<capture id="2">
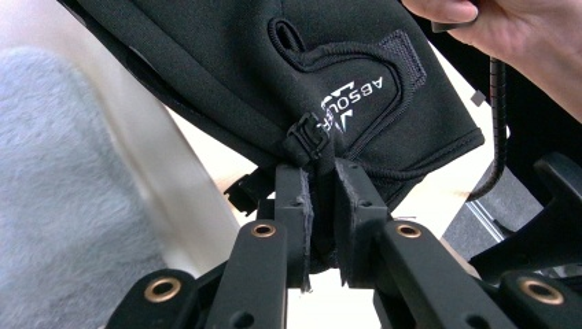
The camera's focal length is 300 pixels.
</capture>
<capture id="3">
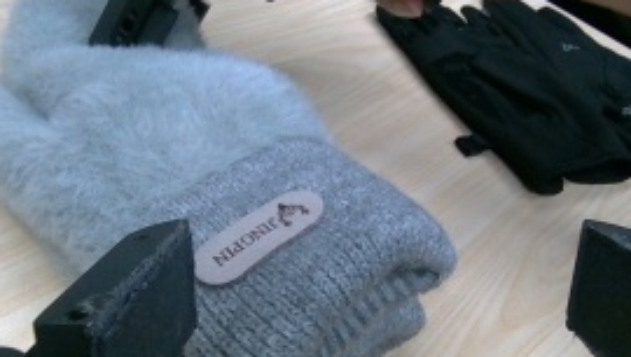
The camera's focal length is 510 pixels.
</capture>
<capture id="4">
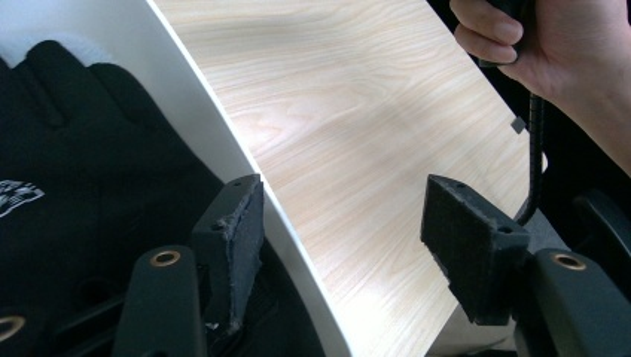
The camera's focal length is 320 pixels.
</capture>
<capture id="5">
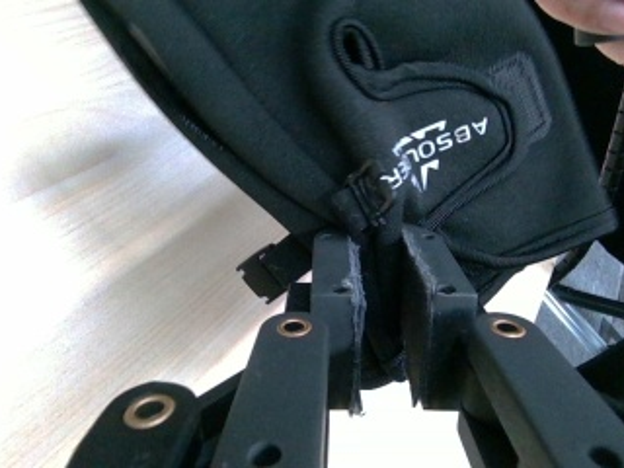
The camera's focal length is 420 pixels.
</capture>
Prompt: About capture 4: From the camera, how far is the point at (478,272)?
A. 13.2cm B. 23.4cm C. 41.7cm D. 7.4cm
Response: D

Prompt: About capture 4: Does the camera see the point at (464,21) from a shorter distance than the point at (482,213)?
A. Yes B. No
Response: B

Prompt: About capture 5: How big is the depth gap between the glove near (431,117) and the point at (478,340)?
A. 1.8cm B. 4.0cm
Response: B

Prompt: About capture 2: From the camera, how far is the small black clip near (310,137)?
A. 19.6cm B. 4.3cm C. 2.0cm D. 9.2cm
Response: D

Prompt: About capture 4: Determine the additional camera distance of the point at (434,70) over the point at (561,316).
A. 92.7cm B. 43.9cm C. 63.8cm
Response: B

